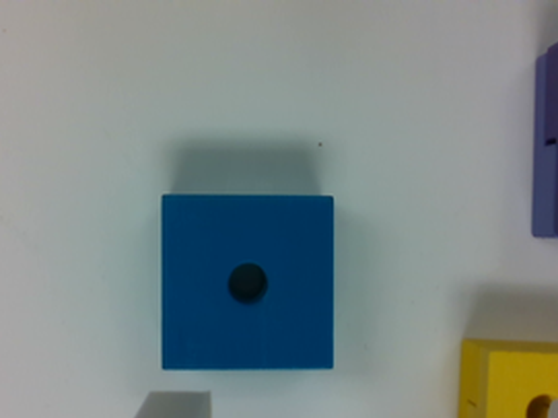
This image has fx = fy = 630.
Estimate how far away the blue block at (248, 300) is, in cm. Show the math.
Physical size ≈ 6.5 cm
Opposite edges: (248, 196), (248, 367)
Apparent size = 367 - 196 = 171 px
Depth = focal length * physical size / apparent size = 630 * 6.5 / 171 = 23.9 cm
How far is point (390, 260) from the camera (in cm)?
27.1
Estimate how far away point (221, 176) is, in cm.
26.8
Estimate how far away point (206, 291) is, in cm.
24.0
